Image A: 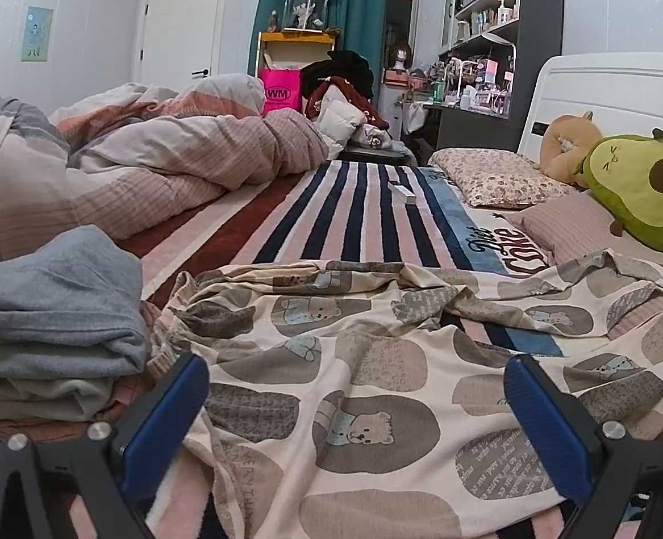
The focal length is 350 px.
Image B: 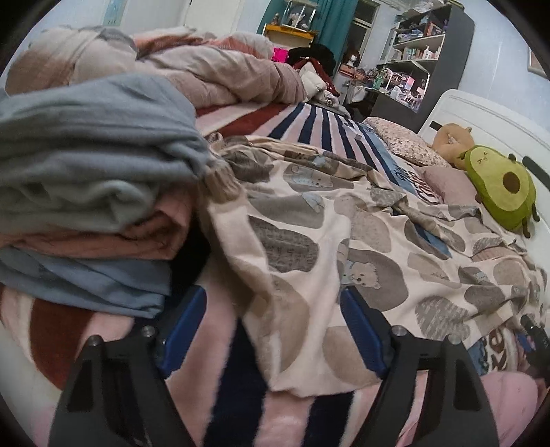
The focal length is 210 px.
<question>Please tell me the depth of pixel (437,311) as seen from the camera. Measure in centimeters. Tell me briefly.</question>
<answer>That's 19.0 cm.</answer>
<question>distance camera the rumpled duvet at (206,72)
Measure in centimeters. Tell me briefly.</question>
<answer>Approximately 46.8 cm.</answer>
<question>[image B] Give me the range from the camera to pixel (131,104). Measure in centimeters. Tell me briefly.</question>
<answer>9.3 cm, roughly.</answer>
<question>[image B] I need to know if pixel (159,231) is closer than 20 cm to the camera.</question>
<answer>Yes.</answer>
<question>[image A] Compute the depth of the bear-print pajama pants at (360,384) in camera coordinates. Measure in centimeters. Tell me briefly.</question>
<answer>32.4 cm from the camera.</answer>
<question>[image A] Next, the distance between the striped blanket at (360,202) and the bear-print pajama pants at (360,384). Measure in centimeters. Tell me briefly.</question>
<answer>It's about 63.0 cm.</answer>
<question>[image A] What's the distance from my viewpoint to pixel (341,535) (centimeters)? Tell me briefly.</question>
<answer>Approximately 18.3 cm.</answer>
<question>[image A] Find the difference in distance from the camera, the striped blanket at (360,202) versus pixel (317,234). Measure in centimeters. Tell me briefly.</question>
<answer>The striped blanket at (360,202) sits 21.2 cm further back.</answer>
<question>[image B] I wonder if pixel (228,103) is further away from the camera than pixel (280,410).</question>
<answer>Yes.</answer>
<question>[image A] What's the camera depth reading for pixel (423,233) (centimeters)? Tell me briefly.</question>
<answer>Around 71.3 cm.</answer>
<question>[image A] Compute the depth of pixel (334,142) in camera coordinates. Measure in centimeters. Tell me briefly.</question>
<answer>Roughly 191.7 cm.</answer>
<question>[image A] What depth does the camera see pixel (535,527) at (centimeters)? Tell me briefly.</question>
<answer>I'd say 17.2 cm.</answer>
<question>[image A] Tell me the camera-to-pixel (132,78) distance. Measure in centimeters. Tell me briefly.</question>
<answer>Approximately 268.6 cm.</answer>
